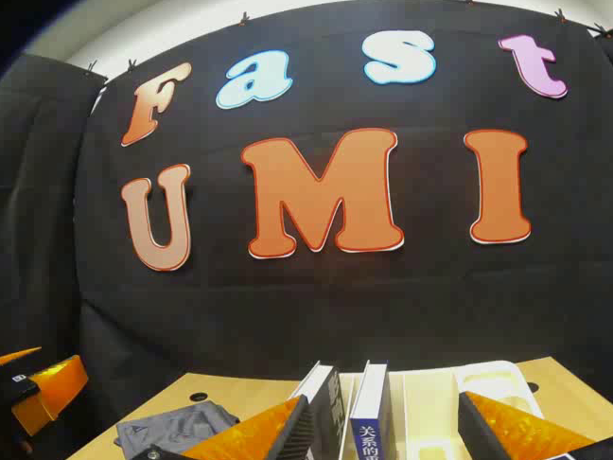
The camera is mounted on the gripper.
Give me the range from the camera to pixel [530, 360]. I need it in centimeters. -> About 54.7 centimeters
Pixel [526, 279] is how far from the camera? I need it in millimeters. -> About 543 millimeters
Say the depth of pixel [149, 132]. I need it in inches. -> About 29.6 inches
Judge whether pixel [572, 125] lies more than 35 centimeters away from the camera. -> Yep
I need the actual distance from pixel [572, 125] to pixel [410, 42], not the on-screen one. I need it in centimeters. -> About 47.0 centimeters
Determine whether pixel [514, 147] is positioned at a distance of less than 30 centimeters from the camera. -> Nope
